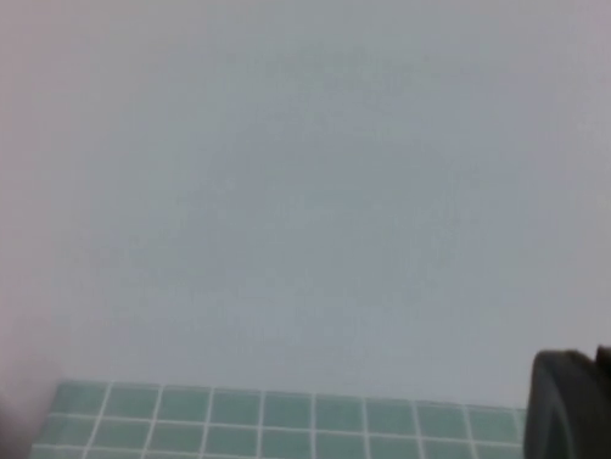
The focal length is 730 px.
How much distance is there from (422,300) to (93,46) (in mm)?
349

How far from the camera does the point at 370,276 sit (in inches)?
25.50

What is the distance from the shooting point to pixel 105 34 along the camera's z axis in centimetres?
54.1

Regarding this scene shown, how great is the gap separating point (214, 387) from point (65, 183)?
0.796 ft

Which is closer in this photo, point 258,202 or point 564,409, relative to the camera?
point 564,409

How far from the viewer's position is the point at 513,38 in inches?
21.53

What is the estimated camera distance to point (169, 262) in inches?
25.07

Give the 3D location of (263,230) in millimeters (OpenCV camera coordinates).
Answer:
(-36, 1, 623)

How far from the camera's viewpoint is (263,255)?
0.635m

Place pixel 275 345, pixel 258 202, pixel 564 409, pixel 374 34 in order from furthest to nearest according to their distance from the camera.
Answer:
pixel 275 345 → pixel 258 202 → pixel 374 34 → pixel 564 409

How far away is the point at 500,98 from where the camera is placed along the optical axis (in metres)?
0.568

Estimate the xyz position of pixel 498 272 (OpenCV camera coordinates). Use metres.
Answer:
(0.168, 0.037, 0.646)

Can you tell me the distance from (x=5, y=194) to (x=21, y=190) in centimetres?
1.4

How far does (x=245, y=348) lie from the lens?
68.4cm

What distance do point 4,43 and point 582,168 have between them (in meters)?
0.458

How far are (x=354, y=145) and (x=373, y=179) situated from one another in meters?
0.034

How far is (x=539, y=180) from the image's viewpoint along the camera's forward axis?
604mm

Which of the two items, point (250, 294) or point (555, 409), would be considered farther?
point (250, 294)

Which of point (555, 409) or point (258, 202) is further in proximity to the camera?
point (258, 202)

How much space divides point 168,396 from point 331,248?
0.702 feet

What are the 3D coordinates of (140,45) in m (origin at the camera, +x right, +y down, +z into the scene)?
(-0.122, -0.137, 0.545)

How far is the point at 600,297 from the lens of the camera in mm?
660

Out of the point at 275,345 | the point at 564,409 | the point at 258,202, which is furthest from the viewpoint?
the point at 275,345
